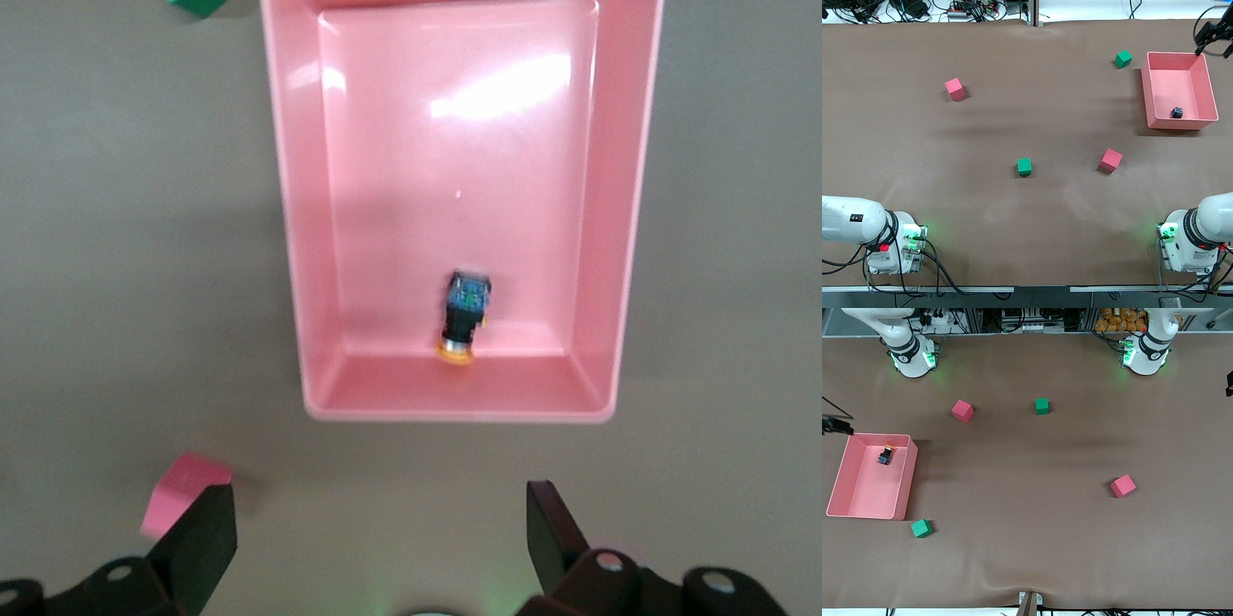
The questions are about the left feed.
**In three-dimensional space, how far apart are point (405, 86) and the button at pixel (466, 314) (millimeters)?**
196 mm

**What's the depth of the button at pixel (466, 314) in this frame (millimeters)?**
435 mm

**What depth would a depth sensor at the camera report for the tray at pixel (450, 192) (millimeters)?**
431 mm

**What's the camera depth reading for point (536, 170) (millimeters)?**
419 mm

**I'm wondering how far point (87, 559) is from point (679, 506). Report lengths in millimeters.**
703 mm

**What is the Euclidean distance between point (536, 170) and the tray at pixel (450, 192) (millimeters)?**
75 mm

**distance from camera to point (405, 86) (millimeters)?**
404 mm

